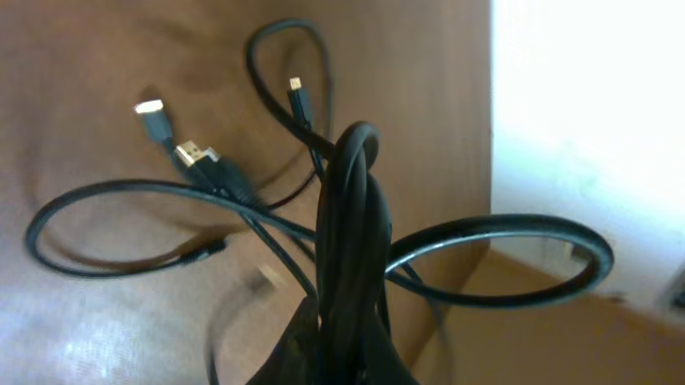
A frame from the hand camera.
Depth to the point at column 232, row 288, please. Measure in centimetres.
34
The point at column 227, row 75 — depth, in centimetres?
26
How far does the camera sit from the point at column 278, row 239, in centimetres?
37
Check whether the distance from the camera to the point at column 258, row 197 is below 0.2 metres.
Nope.
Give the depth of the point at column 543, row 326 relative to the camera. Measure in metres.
0.86
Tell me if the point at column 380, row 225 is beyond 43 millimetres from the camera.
Yep.
